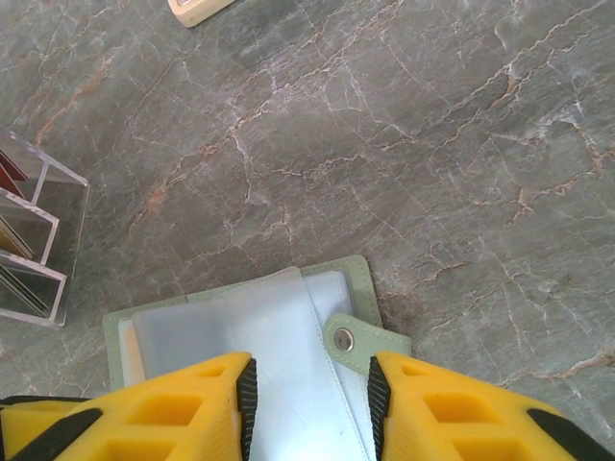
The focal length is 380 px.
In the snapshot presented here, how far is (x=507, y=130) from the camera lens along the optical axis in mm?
164

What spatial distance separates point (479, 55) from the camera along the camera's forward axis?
17.1 cm

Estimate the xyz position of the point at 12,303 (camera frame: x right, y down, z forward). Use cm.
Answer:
(-16.7, 4.2, 20.8)

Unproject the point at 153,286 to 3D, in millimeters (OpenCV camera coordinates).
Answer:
(-91, 34, 216)

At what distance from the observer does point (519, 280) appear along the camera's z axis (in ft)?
0.51

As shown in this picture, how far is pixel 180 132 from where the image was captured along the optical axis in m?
0.22

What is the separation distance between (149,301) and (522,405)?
0.20 meters

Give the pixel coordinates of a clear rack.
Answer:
(38, 241)

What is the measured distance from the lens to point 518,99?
164mm

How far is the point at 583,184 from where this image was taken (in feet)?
0.50

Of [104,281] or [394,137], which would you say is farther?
[104,281]

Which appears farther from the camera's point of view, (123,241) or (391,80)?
(123,241)

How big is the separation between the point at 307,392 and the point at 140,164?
0.16 metres

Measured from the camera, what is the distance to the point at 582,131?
6.09 inches

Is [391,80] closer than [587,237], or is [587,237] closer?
[587,237]

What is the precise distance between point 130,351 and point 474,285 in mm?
180

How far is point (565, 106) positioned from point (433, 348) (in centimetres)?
11.8

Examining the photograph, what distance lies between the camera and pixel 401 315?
0.560 feet
